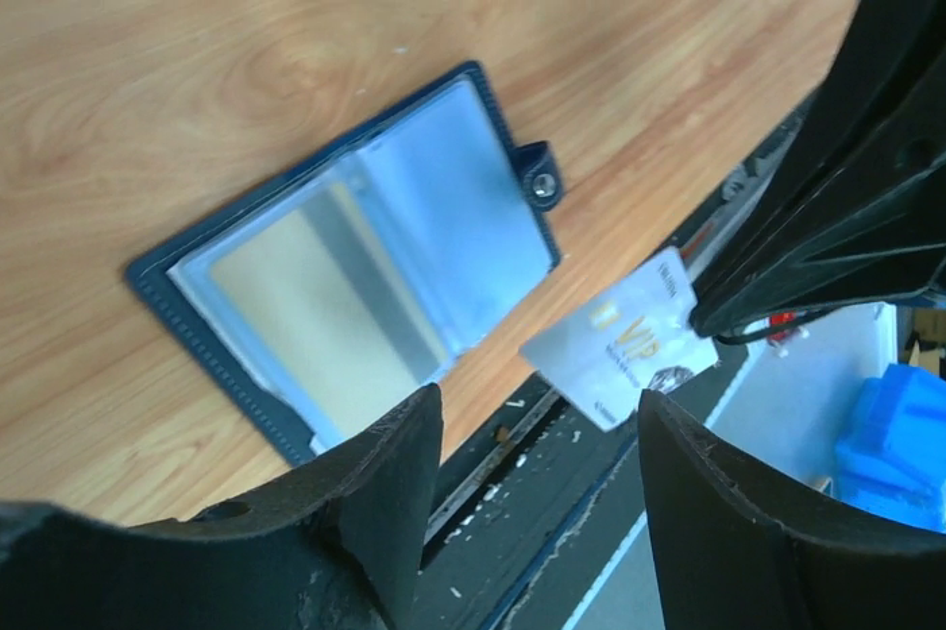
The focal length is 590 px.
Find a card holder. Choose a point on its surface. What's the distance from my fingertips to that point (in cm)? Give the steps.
Where the fingertips would meet: pixel (539, 398), depth ≈ 14.9 cm
Card holder: pixel (346, 279), depth ≈ 21.0 cm
Ahead = object depth − fingertip depth = 21.0 − 14.9 = 6.1 cm
Right of the fingertips ≈ -7.0 cm
Down from the fingertips ≈ -3.5 cm
Total distance = √(ahead² + right² + down²) = √(6.1² + (-7.0)² + (-3.5)²) = 9.9 cm
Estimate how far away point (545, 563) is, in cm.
32.6
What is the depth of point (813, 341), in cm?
58.8
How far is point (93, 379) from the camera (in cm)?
16.8
